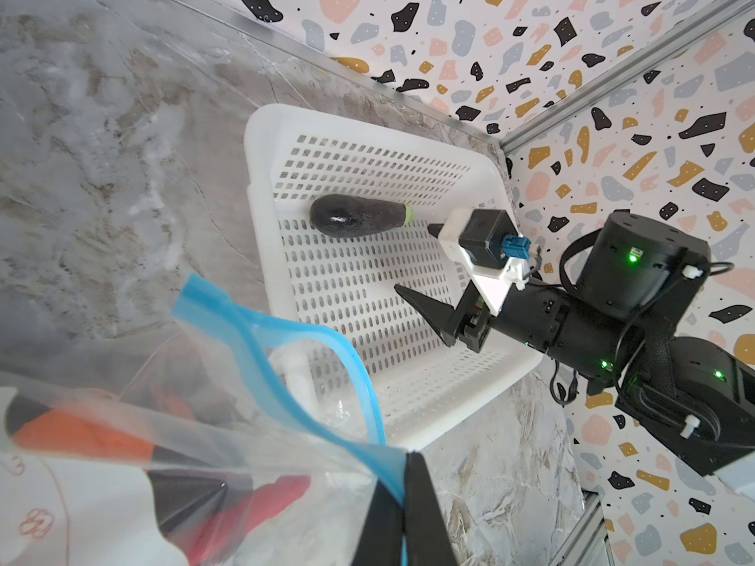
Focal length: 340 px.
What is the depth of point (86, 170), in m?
0.25
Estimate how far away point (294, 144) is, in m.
0.28
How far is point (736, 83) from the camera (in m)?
0.53
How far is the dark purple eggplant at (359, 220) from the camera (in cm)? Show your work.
True size ≈ 3.9 cm
Endpoints: (358, 236), (363, 198)
Size in the image = √((363 − 358)² + (236 − 198)²) = 38 px
Depth = focal length × true size ÷ size in the image = 340 × 3.9 ÷ 38 = 34.9 cm
